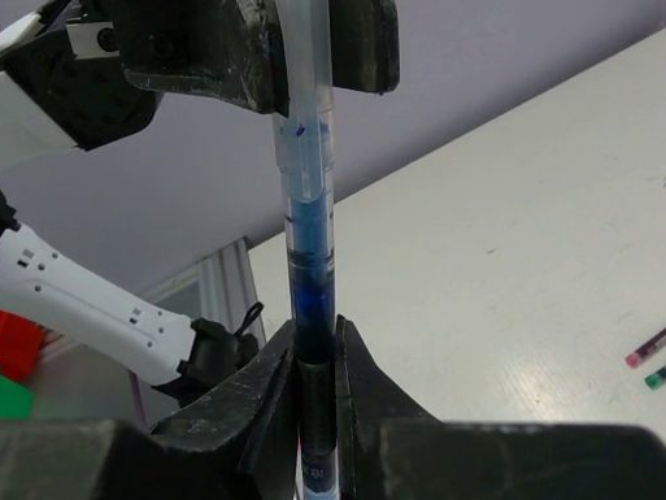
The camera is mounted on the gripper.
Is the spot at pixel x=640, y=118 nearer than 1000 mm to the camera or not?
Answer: yep
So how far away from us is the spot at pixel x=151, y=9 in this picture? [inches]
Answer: Close to 4.8 in.
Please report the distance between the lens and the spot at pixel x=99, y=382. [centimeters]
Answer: Roughly 76.0 cm from the viewpoint.
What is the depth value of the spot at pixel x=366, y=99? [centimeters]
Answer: Estimated at 72.9 cm.
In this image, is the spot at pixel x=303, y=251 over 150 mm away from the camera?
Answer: nope
